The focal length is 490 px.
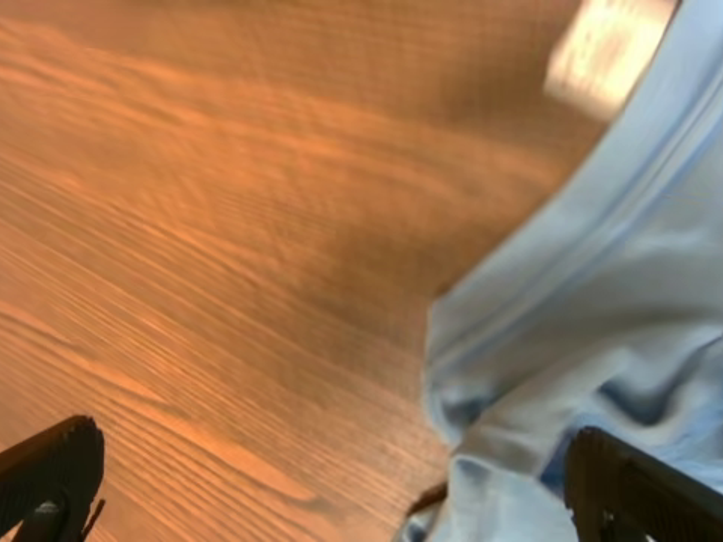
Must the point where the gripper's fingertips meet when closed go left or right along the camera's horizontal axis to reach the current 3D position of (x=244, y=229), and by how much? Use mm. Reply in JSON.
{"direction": "left", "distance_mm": 43}

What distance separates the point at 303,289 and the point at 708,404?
0.14m

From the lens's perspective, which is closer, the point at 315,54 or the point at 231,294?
the point at 315,54

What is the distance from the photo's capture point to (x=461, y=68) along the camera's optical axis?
0.15 m

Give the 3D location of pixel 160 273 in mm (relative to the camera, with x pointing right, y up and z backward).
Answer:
(-96, -1, -229)

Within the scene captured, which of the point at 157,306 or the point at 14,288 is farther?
the point at 14,288

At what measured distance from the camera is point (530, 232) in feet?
0.50

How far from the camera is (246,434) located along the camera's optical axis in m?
0.23

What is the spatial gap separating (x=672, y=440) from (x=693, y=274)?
0.05 meters

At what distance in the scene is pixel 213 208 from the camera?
0.21 metres

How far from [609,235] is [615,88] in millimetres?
40

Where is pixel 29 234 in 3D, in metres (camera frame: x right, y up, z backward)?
(-0.191, 0.021, -0.270)

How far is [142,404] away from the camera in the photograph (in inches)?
10.06

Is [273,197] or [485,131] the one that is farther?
[273,197]

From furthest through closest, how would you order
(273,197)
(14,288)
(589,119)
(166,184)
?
(14,288) → (166,184) → (273,197) → (589,119)

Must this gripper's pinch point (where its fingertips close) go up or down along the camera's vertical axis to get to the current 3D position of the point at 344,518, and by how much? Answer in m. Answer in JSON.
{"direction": "down", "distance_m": 0.073}

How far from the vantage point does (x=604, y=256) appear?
0.14 meters

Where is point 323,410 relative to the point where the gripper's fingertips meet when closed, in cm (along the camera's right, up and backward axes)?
(-1.1, -2.4, -10.8)

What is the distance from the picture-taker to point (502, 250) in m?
0.16

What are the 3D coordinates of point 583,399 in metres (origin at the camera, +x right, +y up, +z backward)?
(0.067, -0.039, -0.151)

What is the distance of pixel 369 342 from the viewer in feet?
0.61

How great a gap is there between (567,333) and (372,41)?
113 mm

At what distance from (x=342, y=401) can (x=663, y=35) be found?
15.8cm

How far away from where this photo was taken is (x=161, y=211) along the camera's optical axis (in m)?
0.22

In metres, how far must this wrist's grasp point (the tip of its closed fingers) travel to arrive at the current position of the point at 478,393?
0.09

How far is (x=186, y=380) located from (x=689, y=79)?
226mm

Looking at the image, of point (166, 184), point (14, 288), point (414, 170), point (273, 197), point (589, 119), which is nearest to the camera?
point (589, 119)
